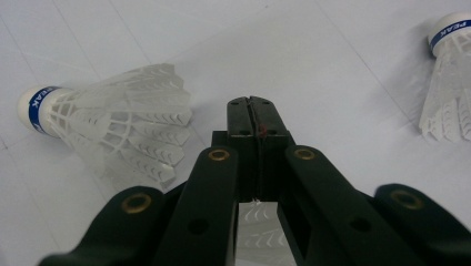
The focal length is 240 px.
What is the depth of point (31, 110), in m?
0.112
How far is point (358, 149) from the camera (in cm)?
15.1
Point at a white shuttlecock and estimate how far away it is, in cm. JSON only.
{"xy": [446, 119], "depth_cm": 16.0}
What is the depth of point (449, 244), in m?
0.050
